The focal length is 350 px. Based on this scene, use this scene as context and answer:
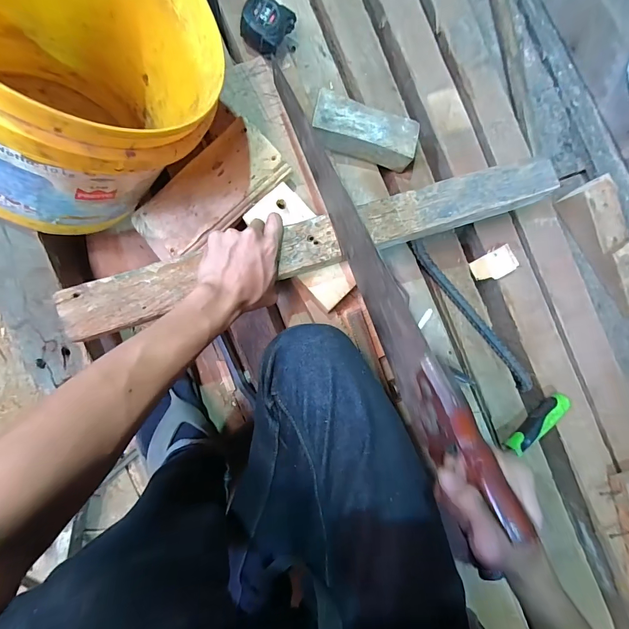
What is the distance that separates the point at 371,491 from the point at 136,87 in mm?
588

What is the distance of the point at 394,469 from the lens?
0.38 metres

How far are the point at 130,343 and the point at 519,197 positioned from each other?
49.5cm

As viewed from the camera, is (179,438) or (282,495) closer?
(282,495)

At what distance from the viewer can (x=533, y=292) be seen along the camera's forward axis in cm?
58.3

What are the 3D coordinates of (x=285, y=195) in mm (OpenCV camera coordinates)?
(-39, -163, 472)

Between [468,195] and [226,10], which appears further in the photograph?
[226,10]

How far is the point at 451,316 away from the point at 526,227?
0.21m

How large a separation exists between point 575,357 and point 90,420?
26.99 inches

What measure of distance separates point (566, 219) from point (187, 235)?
75.5 cm

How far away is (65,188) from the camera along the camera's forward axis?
35.1 centimetres

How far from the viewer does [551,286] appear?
1.919ft

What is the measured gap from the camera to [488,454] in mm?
277

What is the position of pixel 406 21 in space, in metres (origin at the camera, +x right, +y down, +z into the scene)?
(0.159, -0.507, 0.598)

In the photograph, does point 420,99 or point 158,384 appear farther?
point 420,99

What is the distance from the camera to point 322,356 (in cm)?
37.7

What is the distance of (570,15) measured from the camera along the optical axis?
2.473ft

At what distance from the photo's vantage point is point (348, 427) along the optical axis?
36.9 cm

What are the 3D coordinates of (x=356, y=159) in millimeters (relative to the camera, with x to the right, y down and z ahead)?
(66, -246, 546)

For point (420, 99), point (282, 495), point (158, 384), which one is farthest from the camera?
point (420, 99)

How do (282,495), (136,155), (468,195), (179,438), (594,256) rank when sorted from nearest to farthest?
(136,155)
(282,495)
(468,195)
(179,438)
(594,256)

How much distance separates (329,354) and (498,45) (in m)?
0.83

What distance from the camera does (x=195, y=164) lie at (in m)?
0.47
